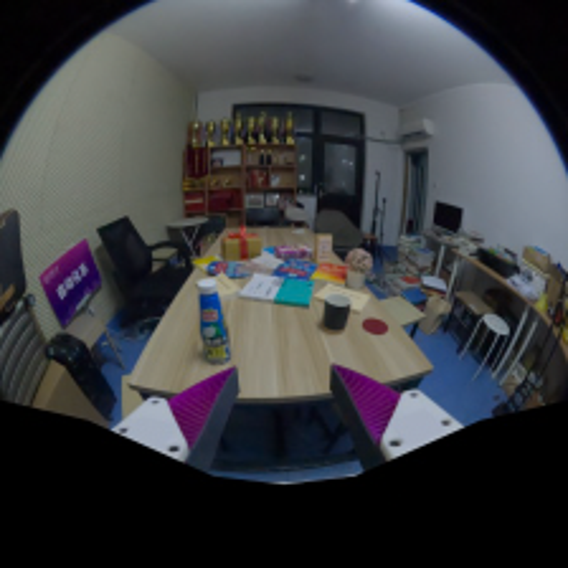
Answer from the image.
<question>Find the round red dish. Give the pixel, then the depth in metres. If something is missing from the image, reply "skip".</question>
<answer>(379, 323), 0.715 meters</answer>
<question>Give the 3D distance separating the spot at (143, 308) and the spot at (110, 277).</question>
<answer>Roughly 0.497 meters.</answer>
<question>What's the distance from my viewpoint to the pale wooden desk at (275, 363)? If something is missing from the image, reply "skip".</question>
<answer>Roughly 0.548 meters.</answer>
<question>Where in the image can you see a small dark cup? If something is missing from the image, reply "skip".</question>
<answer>(335, 315)</answer>
